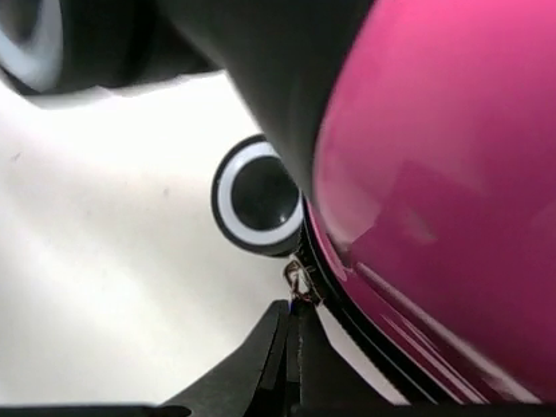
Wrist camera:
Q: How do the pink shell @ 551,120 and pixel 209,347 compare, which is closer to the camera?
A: Closer: the pink shell @ 551,120
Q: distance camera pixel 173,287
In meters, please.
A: It's about 0.287 m away.
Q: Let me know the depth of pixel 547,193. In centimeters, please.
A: Pixel 547,193 sits about 5.4 cm away.
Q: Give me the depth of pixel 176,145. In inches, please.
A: It's about 12.3 in away.
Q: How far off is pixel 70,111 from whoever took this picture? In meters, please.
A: 0.343 m.
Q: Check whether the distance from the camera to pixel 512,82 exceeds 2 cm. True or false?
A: True
